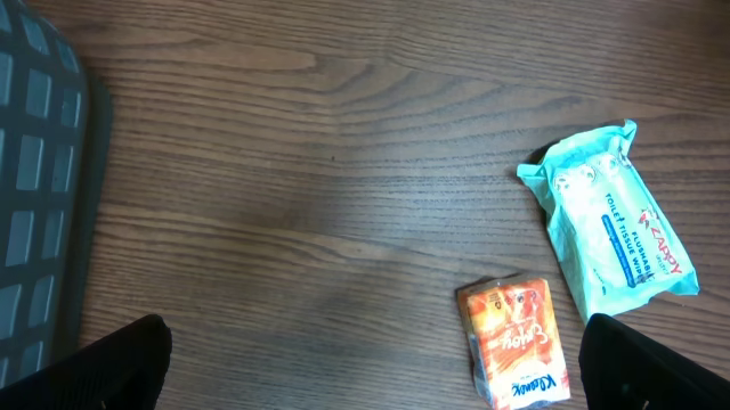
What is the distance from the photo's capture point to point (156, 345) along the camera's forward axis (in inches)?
3.47

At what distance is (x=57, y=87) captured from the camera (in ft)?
0.618

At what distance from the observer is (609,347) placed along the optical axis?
0.081 metres

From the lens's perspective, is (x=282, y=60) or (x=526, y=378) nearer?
(x=526, y=378)

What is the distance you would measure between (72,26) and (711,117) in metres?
0.449

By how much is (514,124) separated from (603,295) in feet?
0.405

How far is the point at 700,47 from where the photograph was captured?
25.8 cm

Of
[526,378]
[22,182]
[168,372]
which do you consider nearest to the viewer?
[22,182]

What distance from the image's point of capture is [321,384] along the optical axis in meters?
0.249

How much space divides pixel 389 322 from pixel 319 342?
0.049 m

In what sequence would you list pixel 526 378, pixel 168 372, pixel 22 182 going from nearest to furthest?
1. pixel 22 182
2. pixel 526 378
3. pixel 168 372

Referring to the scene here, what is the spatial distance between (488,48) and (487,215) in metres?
0.117

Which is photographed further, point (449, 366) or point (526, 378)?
point (449, 366)

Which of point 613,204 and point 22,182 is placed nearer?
point 22,182

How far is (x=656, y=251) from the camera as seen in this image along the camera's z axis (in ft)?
0.740

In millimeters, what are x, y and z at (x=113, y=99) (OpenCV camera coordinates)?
(-174, -74, 252)

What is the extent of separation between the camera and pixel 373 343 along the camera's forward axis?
0.250 m

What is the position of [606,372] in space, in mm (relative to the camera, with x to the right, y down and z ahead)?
(54, 37, 82)

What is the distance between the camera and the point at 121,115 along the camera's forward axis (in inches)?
9.93

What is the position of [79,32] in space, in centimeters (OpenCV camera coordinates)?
(-19.9, -12.1, 25.3)

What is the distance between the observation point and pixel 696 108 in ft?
0.843

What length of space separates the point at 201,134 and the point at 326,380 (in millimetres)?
188

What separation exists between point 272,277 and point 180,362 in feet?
0.278
